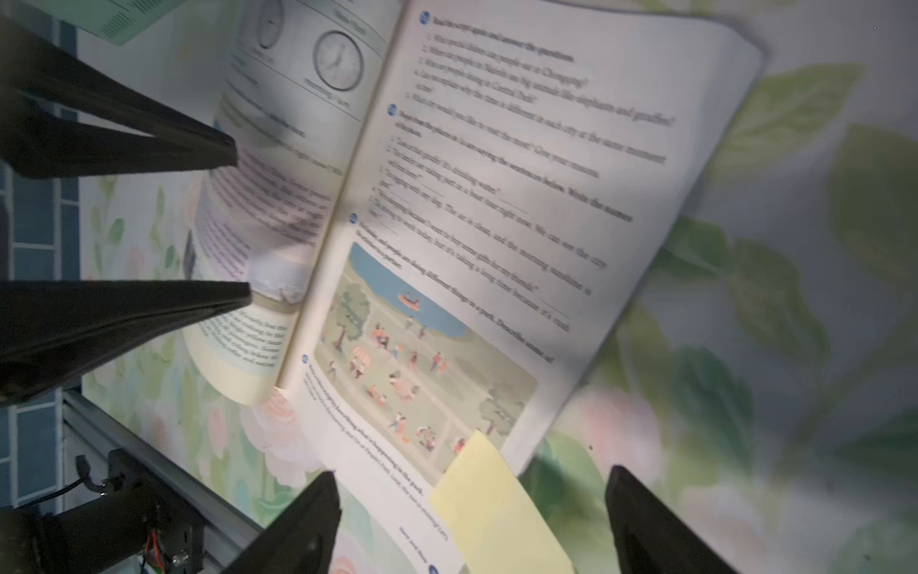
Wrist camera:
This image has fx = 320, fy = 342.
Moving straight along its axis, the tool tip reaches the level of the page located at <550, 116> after 10.8 centimeters.
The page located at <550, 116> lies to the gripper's right.
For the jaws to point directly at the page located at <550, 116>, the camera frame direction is up.
